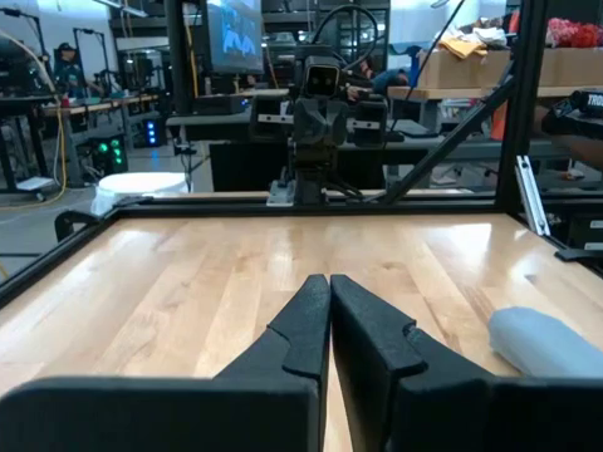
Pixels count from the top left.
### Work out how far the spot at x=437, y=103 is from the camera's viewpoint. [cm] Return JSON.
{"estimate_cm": 209.8}

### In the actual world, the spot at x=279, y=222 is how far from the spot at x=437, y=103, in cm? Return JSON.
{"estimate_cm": 164.5}

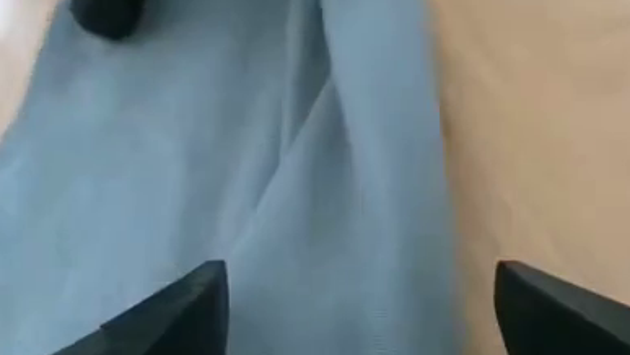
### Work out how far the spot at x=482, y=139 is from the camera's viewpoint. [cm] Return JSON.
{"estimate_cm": 17.4}

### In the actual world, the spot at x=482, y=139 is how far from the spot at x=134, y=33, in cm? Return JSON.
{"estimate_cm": 17.0}

